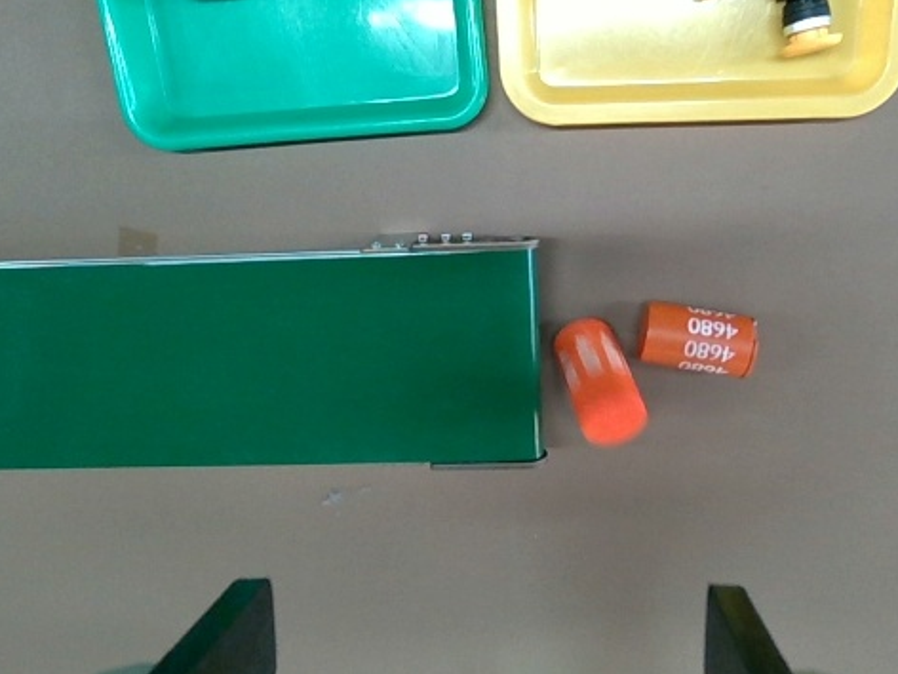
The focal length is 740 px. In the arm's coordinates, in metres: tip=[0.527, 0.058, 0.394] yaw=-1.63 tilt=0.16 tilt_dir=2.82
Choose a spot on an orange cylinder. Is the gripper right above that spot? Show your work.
Orange cylinder: pixel (689, 339)
Where the gripper would land: (547, 273)
Offset right in the picture ≈ 0.102 m
Offset up in the picture ≈ -0.040 m
Picture right, in the arm's axes = (cos(yaw), sin(yaw)) = (cos(-1.63), sin(-1.63)) = (-0.059, -0.998)
Picture up, in the arm's axes = (-sin(yaw), cos(yaw)) = (0.998, -0.059)
Move = offset right × picture right + offset up × picture up = 0.102 × (-0.059, -0.998) + (-0.040) × (0.998, -0.059) = (-0.046, -0.099) m
Goal = tip + move = (0.527, 0.058) + (-0.046, -0.099) = (0.481, -0.041) m
Distance to move = √((-0.046)² + (-0.099)²) = 0.109 m
Lined up (within 0.02 m)? 0.109 ≥ 0.02, so no
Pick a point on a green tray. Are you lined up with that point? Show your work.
Green tray: pixel (352, 37)
Where the gripper would land: (547, 273)
Offset right in the picture ≈ -0.132 m
Offset up in the picture ≈ 0.166 m
Picture right, in the arm's axes = (cos(yaw), sin(yaw)) = (cos(-1.63), sin(-1.63)) = (-0.059, -0.998)
Picture up, in the arm's axes = (-sin(yaw), cos(yaw)) = (0.998, -0.059)
Move = offset right × picture right + offset up × picture up = -0.132 × (-0.059, -0.998) + 0.166 × (0.998, -0.059) = (0.173, 0.122) m
Goal = tip + move = (0.527, 0.058) + (0.173, 0.122) = (0.700, 0.180) m
Distance to move = √(0.173² + 0.122²) = 0.212 m
Lined up (within 0.02 m)? 0.212 ≥ 0.02, so no
